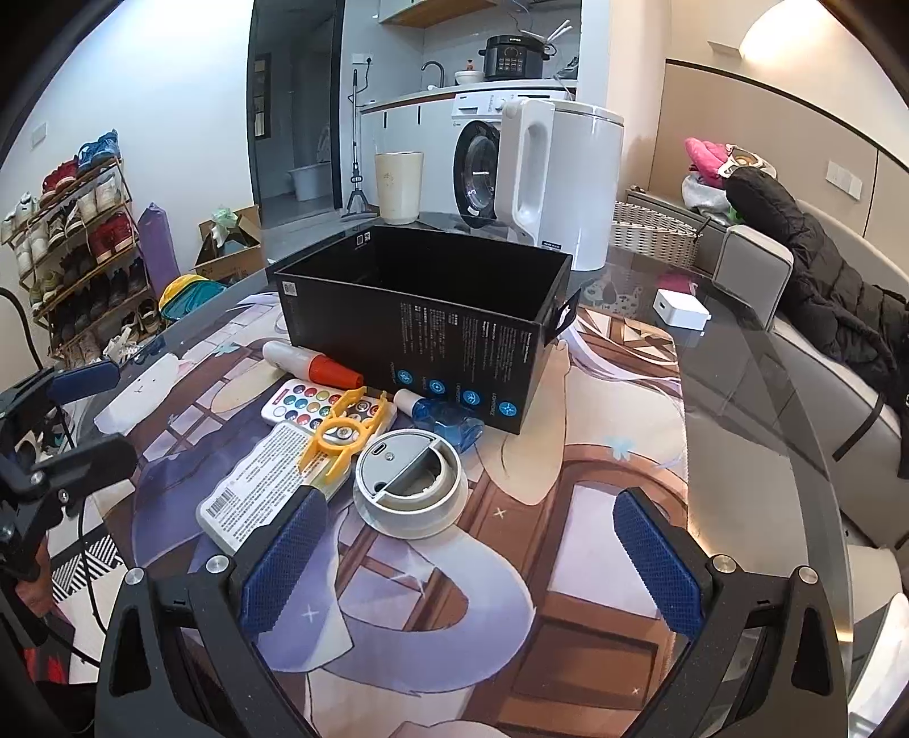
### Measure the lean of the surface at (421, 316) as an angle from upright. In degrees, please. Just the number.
1

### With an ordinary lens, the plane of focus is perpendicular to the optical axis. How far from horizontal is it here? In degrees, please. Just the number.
52

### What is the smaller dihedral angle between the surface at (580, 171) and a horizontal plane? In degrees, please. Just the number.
89

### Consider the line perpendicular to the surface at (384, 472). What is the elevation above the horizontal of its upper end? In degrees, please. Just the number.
86

